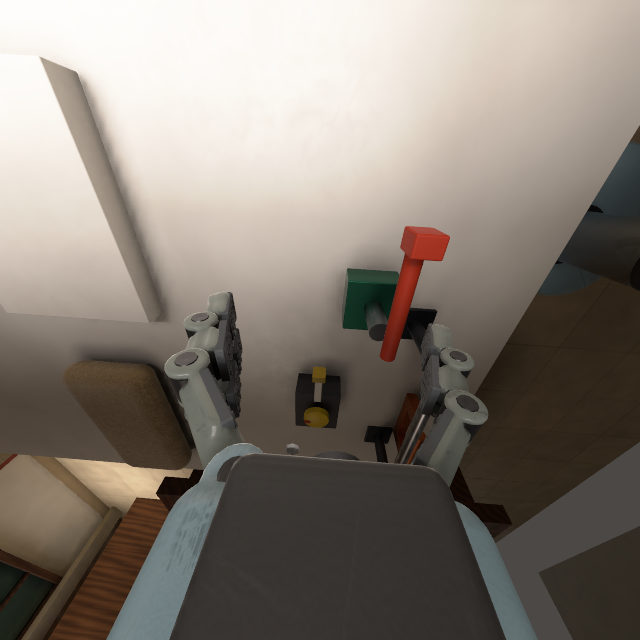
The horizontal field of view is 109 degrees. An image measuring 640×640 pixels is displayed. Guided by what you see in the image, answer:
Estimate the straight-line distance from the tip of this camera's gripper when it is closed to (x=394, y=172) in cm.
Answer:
29.7

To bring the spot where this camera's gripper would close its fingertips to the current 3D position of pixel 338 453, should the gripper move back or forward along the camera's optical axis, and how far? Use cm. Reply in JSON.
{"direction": "back", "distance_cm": 10.9}

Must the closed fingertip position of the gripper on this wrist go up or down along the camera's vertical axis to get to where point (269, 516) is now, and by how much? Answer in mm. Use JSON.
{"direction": "down", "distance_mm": 18}

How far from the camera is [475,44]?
0.840 ft

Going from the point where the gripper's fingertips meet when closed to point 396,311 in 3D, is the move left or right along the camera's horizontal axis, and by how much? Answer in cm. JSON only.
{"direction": "right", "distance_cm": 7.1}

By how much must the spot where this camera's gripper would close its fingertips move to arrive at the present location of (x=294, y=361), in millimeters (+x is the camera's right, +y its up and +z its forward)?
(-66, -90, 379)

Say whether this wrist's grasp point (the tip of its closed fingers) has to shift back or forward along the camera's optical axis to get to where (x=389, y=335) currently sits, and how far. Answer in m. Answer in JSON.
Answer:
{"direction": "forward", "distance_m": 0.101}

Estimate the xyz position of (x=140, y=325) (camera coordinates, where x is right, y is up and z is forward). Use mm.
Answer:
(-390, -12, 493)

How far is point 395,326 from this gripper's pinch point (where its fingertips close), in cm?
11.8

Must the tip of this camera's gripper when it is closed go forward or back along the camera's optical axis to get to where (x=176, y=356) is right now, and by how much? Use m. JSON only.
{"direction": "back", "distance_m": 0.061}

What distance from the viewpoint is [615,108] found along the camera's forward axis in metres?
0.28

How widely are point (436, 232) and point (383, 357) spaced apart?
14.2 centimetres

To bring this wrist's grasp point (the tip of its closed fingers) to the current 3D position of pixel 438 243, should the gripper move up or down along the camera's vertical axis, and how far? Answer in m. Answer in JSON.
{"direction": "up", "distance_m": 0.064}

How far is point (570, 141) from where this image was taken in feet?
0.97

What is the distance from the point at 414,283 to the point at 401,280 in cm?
1.2

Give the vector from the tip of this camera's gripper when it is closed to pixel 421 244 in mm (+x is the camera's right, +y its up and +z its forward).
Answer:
(72, 64, 29)

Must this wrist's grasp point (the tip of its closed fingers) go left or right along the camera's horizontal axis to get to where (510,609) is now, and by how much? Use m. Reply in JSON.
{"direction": "right", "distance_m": 0.023}

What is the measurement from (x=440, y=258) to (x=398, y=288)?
4.9 centimetres

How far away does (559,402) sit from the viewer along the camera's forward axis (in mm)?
1588

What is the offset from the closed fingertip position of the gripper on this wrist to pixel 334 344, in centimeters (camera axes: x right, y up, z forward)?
(2.5, -4.7, 34.6)
